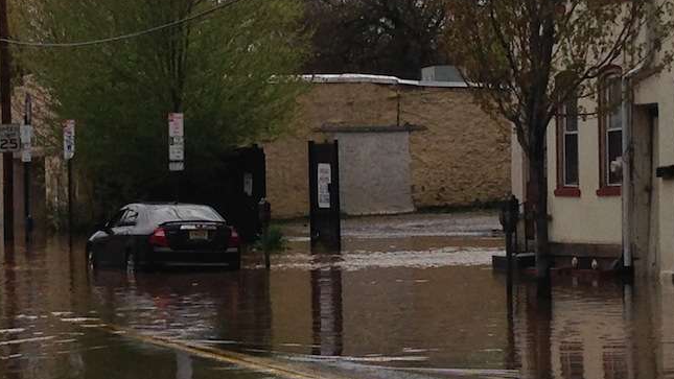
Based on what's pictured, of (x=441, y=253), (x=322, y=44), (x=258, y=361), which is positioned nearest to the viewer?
(x=258, y=361)

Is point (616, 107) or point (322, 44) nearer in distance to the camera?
point (616, 107)

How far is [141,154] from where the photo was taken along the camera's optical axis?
3906cm

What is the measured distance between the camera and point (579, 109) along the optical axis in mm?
22590

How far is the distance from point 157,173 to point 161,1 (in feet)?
14.1

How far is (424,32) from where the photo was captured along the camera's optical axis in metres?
71.0

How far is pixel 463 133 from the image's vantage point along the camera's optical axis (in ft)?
186

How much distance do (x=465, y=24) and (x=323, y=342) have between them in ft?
17.2

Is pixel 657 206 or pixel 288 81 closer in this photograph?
pixel 657 206

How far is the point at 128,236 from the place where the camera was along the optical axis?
29628 millimetres

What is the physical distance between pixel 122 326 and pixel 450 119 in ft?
124

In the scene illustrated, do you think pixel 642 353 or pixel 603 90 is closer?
pixel 642 353

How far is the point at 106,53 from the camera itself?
38.1 m

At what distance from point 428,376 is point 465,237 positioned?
2849 cm

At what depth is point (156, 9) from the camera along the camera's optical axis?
38036 millimetres

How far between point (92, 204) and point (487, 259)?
18.8 metres

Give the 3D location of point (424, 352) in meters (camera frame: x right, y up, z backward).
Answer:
(0.81, -1.50, -15.66)

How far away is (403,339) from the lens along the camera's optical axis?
16862 mm

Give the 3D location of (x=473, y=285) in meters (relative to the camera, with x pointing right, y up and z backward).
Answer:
(1.97, -1.38, -24.55)

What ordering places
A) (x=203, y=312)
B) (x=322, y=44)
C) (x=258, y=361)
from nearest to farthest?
(x=258, y=361), (x=203, y=312), (x=322, y=44)

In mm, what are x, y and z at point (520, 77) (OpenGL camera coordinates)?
(2201, 1339, -20445)

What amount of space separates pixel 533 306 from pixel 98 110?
19.9 m

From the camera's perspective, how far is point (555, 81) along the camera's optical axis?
820 inches
